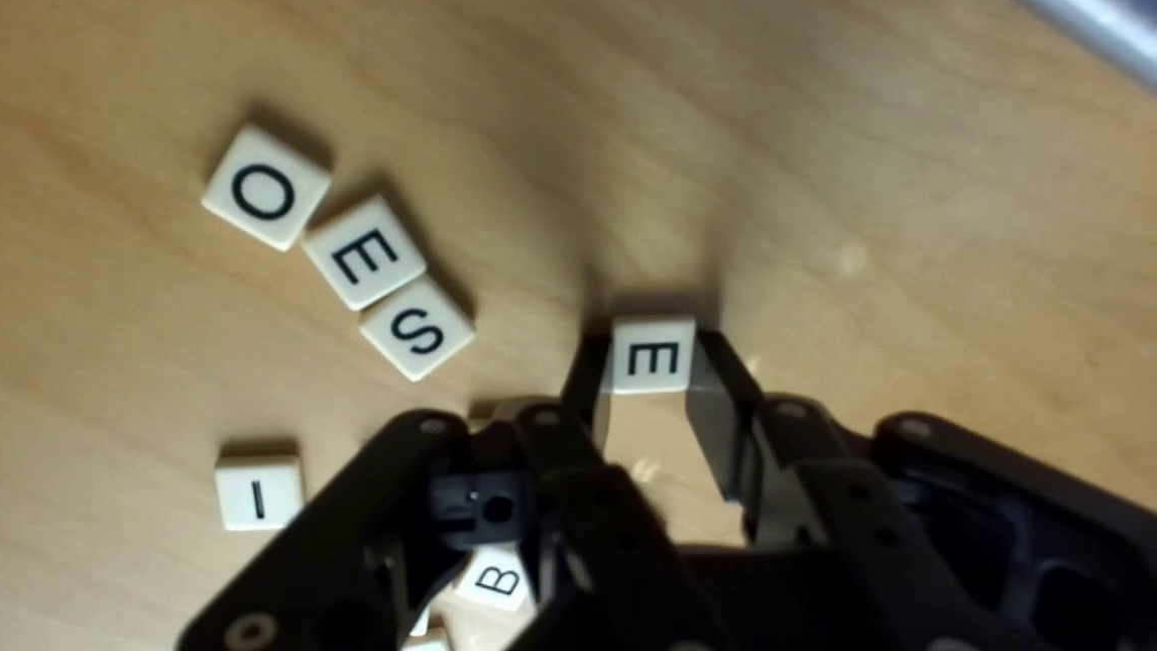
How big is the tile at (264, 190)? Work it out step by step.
Physical span ≈ 1.8 cm
Edge pixels: (241, 229), (290, 149)
Span in the image = sqrt((290 - 241)^2 + (229 - 149)^2) = 94 px
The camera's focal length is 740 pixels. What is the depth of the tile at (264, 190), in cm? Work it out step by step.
Depth = focal length * physical span / span in the image = 740 * 1.8 / 94 = 14.2 cm
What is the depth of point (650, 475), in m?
0.10
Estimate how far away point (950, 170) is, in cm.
15.8
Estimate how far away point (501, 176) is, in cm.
14.8
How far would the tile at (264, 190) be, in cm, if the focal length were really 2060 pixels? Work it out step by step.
Depth = focal length * physical span / span in the image = 2060 * 1.8 / 94 = 39.4 cm
